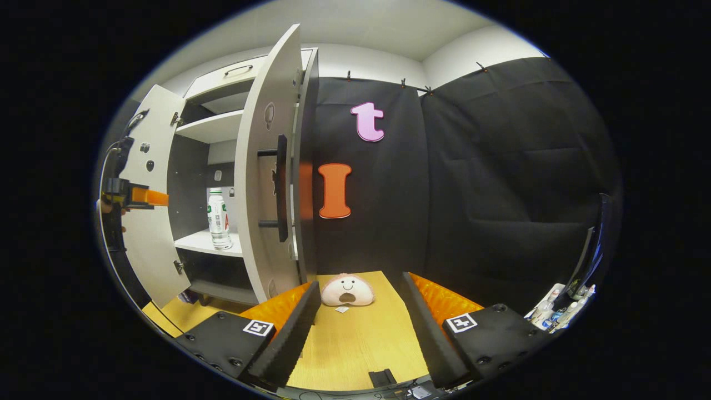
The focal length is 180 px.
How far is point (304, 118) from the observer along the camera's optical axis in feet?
1.290

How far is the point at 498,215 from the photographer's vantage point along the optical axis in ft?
2.195

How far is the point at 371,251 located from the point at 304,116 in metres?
0.815

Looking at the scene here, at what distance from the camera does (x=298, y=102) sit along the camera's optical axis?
39.3 cm

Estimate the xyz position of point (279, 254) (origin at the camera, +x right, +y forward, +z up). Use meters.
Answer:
(-0.136, 0.281, -0.101)

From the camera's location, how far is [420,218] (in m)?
0.995

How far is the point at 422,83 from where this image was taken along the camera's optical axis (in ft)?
3.264

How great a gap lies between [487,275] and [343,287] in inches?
29.95

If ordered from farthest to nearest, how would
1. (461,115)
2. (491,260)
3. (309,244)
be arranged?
(461,115)
(491,260)
(309,244)

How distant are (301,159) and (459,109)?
971 millimetres

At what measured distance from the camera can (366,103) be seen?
0.904 metres

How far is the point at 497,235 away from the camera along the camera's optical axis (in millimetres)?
668

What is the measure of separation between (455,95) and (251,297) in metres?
1.505

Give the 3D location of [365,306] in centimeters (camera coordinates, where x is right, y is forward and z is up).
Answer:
(4.0, 63.3, -49.0)

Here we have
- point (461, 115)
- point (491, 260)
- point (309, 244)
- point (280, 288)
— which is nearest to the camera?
point (280, 288)

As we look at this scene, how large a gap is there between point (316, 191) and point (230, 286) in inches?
25.10

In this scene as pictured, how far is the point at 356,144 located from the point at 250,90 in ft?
2.586

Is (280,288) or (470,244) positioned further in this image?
(470,244)

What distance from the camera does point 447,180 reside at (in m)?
0.921

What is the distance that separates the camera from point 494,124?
23.68 inches

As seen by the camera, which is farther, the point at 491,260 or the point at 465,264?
the point at 465,264

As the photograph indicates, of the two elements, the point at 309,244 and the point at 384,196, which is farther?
the point at 384,196

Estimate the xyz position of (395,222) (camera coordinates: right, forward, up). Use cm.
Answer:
(21.7, 96.6, -11.4)
